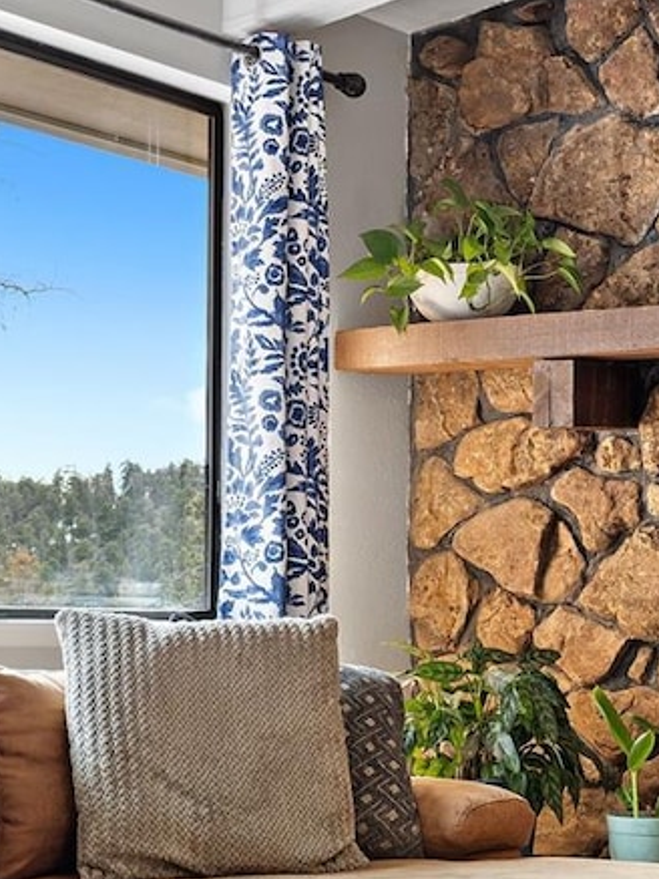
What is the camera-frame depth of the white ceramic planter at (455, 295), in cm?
509.8
